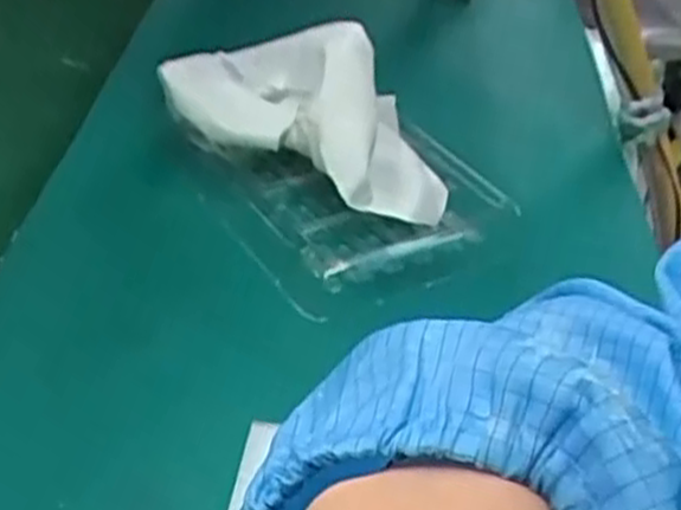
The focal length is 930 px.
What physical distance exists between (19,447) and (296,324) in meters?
0.149

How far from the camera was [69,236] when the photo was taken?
49.4 centimetres

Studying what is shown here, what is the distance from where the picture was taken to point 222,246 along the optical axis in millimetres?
490

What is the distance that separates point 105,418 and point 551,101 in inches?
16.63

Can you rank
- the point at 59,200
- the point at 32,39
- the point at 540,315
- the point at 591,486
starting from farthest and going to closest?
1. the point at 32,39
2. the point at 59,200
3. the point at 540,315
4. the point at 591,486

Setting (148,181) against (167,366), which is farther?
(148,181)

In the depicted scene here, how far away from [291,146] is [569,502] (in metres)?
0.381

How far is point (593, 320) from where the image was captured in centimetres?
28.4

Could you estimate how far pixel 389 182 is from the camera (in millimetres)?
490

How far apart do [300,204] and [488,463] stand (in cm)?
34.3

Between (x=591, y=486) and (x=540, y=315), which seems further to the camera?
(x=540, y=315)

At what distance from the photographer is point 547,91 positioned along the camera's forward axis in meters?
0.703

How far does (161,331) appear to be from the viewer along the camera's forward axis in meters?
0.469

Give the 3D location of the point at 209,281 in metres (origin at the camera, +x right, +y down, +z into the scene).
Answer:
(-0.069, 0.014, 0.482)

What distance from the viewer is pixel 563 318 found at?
0.945ft

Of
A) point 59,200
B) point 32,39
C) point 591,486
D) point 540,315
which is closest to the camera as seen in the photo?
point 591,486

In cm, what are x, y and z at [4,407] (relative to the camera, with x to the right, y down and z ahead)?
(-16.6, 7.5, 44.7)

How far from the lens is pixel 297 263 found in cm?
45.6

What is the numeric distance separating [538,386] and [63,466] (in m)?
0.323

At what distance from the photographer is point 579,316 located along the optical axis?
28.7cm

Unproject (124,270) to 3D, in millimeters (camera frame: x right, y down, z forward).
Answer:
(-114, 8, 486)

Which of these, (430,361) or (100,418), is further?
(100,418)

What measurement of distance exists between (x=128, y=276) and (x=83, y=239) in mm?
35
